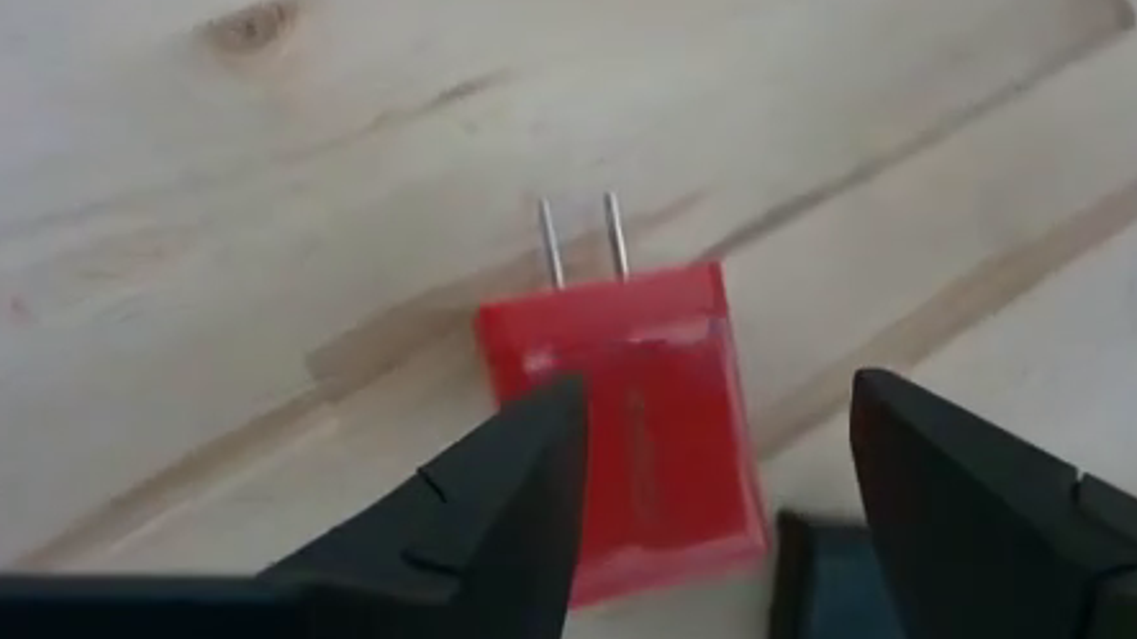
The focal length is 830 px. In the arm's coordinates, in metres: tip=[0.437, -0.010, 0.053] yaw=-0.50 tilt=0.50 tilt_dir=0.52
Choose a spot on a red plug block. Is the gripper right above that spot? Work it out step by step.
Red plug block: pixel (645, 424)
Where the gripper would land: (647, 379)
Offset right in the image ~ -0.001 m
Offset up in the image ~ -0.007 m
Image right, in the arm's axes = (cos(yaw), sin(yaw)) = (cos(-0.50), sin(-0.50)) = (0.878, -0.479)
Image up, in the arm's axes = (-sin(yaw), cos(yaw)) = (0.479, 0.878)
Move = offset right * image right + offset up * image up = -0.001 * (0.878, -0.479) + (-0.007) * (0.479, 0.878) = (-0.004, -0.006) m
New position = tip + move = (0.437, -0.010) + (-0.004, -0.006) = (0.433, -0.016) m
Distance to move = sqrt((-0.004)**2 + (-0.006)**2) = 0.007 m
Lined up (within 0.02 m)? 0.007 < 0.02, so yes
